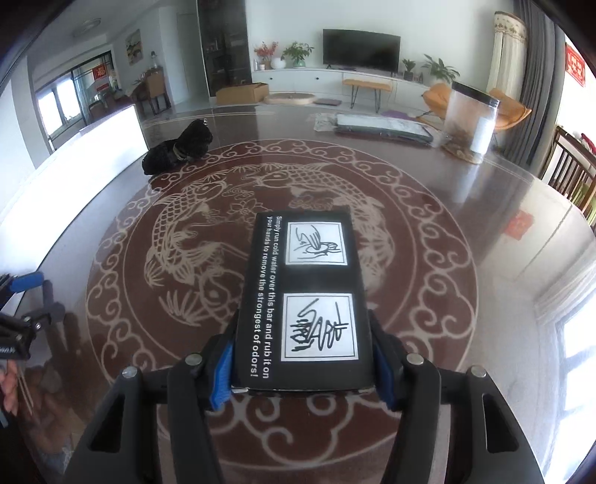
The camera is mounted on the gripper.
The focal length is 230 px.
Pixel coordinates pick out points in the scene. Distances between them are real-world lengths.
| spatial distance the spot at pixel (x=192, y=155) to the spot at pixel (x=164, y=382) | 27 cm |
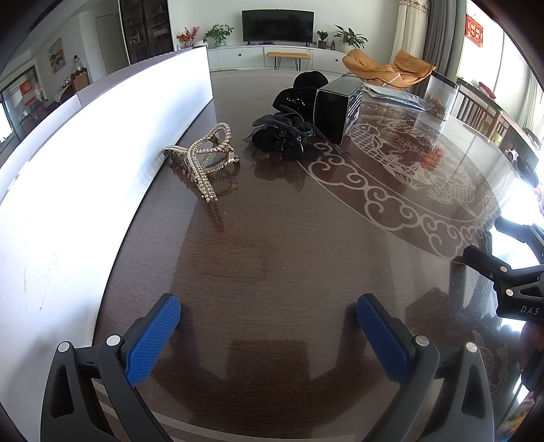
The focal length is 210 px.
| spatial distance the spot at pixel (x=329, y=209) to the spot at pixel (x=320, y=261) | 4 cm |
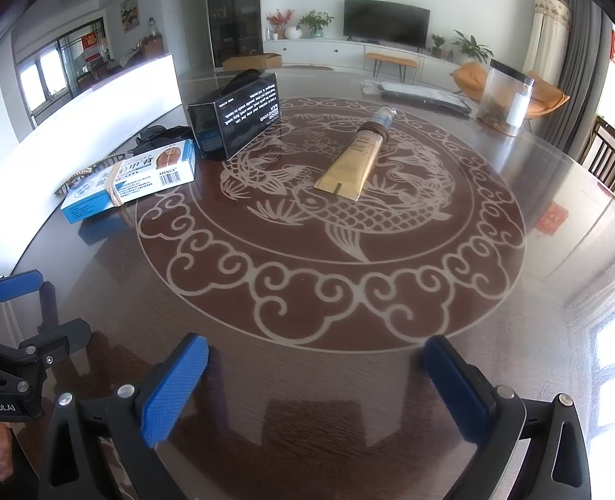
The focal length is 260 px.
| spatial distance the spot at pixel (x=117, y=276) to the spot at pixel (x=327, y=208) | 15 cm |
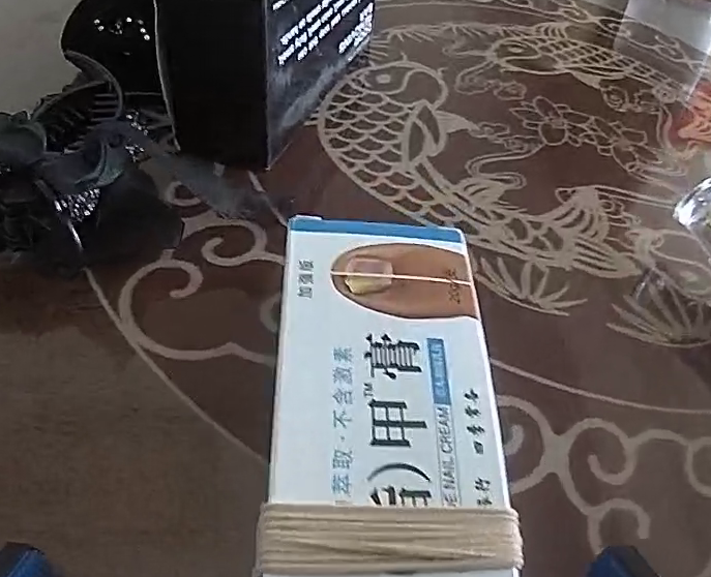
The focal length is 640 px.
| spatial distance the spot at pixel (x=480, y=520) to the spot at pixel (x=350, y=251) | 6 cm |
